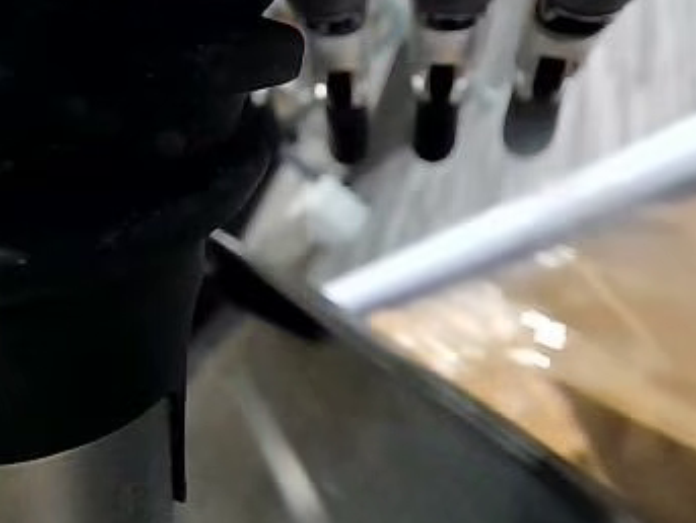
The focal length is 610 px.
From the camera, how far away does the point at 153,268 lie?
7.2 cm

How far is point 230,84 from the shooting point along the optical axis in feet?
0.213

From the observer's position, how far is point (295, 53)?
7.0 cm

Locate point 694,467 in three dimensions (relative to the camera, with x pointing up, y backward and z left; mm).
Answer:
(-39, -118, -65)

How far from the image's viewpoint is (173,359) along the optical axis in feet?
0.279

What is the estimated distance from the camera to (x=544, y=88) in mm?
127

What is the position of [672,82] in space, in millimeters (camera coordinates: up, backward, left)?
(262, -868, -474)

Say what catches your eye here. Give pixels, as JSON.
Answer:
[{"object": "black housing", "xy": [394, 515]}]

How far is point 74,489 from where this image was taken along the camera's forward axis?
0.274ft

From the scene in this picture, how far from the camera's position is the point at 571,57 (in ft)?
0.392

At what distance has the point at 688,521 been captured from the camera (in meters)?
0.108
